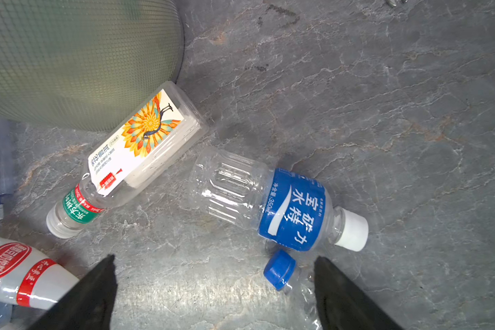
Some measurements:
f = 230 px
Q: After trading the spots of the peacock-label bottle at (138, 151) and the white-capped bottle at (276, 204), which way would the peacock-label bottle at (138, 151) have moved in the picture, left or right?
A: Right
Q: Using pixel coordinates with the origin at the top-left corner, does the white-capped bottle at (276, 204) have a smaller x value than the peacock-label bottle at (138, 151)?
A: No
